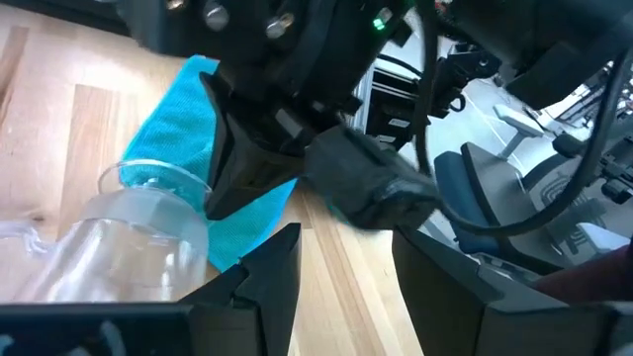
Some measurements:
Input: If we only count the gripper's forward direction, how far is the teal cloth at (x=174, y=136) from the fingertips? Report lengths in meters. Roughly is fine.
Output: Something like 0.16 m.
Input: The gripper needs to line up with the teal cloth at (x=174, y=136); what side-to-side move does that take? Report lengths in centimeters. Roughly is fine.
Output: Probably 13 cm left.
